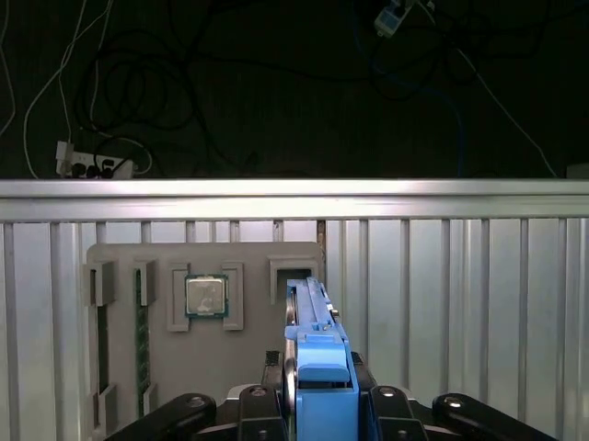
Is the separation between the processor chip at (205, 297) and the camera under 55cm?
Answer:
yes
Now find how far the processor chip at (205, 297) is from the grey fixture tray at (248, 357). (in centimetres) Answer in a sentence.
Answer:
The straight-line distance between the grey fixture tray at (248, 357) and the processor chip at (205, 297) is 6.9cm.
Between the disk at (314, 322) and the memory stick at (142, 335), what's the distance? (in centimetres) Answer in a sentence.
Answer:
In the real scene, the disk at (314, 322) and the memory stick at (142, 335) are separated by 21.0cm, point to point.
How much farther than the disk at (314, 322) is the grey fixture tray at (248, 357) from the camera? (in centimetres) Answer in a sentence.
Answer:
Subtracting the depth of the disk at (314, 322) from that of the grey fixture tray at (248, 357) gives 17.2cm.
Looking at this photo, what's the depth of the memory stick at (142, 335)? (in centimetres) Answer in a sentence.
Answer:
Seen from the camera, the memory stick at (142, 335) lies at a depth of 30.4cm.
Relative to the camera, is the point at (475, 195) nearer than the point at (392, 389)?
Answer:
no
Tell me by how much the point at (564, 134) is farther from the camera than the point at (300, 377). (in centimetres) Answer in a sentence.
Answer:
Compared with the point at (300, 377), the point at (564, 134) is farther from the lens by 110.5cm.
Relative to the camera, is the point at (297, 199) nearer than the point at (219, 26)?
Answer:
yes
